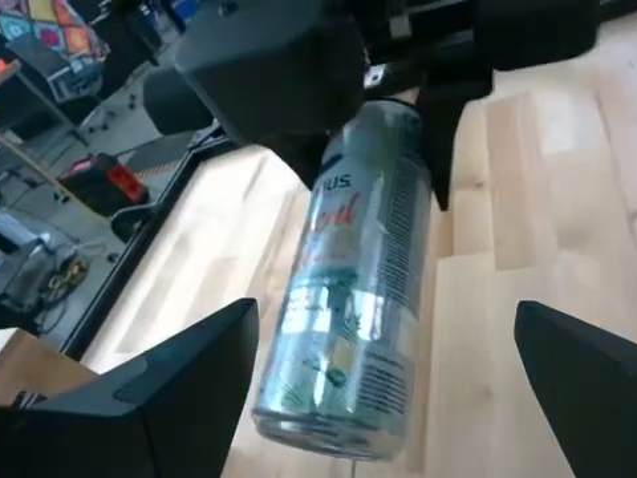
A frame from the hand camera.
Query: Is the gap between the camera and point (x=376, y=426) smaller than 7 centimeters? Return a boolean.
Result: False
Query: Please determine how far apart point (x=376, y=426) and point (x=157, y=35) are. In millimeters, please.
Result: ~4843 millimeters
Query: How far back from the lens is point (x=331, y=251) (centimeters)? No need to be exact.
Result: I'd say 17 centimeters.
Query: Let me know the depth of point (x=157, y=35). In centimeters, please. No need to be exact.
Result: Depth: 425 centimeters.
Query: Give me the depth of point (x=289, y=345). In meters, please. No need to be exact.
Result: 0.15 meters from the camera.
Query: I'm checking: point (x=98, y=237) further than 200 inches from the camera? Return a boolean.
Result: False
